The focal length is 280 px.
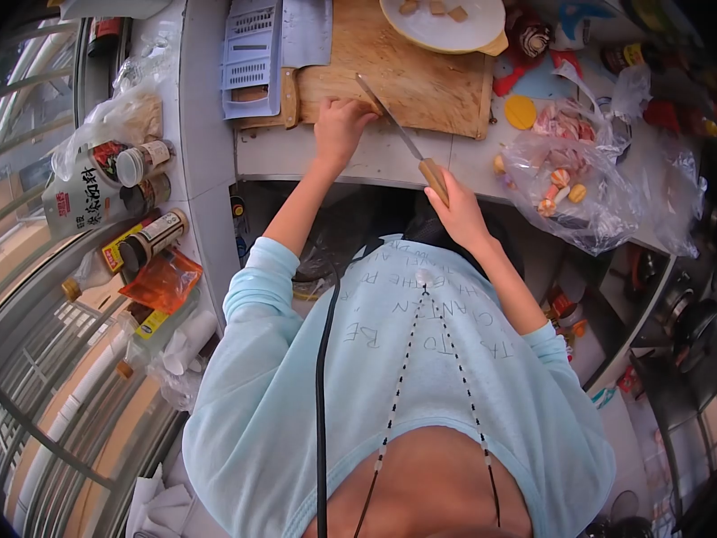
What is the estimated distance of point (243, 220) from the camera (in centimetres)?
80.1

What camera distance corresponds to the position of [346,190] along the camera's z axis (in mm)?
988

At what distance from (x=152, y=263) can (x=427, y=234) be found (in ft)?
1.743

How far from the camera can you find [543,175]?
0.430 m

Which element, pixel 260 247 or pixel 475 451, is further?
pixel 260 247

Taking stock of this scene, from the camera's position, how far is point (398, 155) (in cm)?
47.7

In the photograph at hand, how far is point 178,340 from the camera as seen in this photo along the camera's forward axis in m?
0.420

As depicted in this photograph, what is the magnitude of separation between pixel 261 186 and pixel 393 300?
0.643 m

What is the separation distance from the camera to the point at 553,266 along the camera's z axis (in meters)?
1.185

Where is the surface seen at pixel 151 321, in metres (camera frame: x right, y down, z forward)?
(-0.369, 0.092, 0.382)

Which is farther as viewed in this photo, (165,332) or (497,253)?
(165,332)

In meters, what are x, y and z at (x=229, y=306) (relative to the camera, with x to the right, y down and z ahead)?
(-0.144, 0.041, 0.281)

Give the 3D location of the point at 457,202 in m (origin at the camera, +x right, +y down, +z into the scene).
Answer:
(0.136, -0.091, 0.352)

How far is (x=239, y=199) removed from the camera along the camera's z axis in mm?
606

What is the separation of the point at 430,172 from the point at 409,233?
126mm

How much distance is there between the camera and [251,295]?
280 mm

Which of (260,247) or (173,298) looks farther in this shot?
(173,298)

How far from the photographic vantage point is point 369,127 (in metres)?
0.454

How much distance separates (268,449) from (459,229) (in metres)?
0.341

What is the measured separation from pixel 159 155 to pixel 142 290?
259 mm

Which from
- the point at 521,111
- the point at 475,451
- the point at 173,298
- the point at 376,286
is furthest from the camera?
the point at 173,298

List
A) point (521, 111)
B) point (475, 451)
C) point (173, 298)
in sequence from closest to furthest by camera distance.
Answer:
point (475, 451), point (521, 111), point (173, 298)

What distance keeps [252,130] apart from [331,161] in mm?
236
